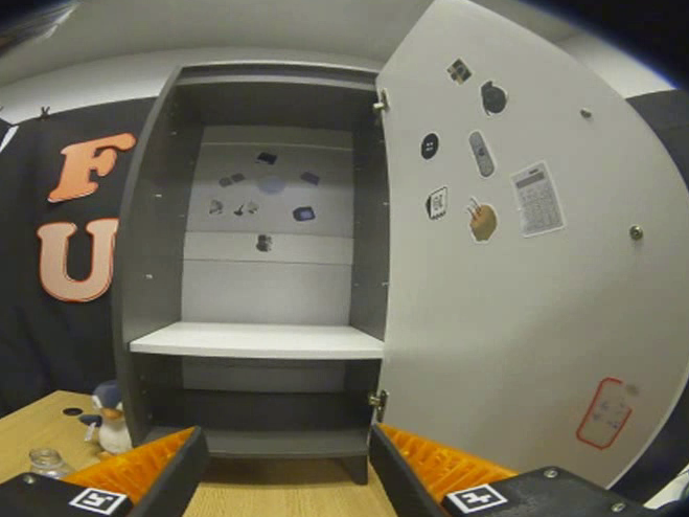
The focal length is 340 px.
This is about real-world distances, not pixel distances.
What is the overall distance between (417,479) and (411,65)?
461 millimetres

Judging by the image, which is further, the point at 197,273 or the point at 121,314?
the point at 197,273

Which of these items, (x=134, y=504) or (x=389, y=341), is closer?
(x=134, y=504)

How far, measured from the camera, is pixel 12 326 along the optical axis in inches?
21.26

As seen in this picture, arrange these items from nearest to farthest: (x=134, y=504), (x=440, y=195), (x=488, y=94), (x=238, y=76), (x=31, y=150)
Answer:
(x=134, y=504) < (x=488, y=94) < (x=440, y=195) < (x=238, y=76) < (x=31, y=150)

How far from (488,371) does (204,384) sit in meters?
0.550

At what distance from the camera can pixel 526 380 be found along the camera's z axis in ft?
0.569

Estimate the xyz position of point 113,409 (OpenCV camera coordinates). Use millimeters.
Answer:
(-314, 230, 332)

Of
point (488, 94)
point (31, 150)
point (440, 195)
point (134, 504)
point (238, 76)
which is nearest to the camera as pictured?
point (134, 504)

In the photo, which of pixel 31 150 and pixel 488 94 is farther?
pixel 31 150

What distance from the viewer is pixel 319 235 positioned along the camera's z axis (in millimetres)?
655

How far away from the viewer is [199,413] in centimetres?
45.7

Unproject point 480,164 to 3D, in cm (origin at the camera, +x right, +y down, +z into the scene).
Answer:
(11.0, -8.7, 24.4)

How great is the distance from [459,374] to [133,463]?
239mm

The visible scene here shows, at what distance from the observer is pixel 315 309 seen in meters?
0.628

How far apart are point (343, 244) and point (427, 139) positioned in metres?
0.361

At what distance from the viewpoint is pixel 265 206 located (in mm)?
638

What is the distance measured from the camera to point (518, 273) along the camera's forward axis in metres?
0.198

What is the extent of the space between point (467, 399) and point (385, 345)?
7.24 inches

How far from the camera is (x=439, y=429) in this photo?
25.2 cm

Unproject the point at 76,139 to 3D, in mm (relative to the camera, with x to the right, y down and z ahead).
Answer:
(-740, -441, 685)

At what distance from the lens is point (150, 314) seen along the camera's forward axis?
39.4cm

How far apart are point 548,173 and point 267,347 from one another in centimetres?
34.4
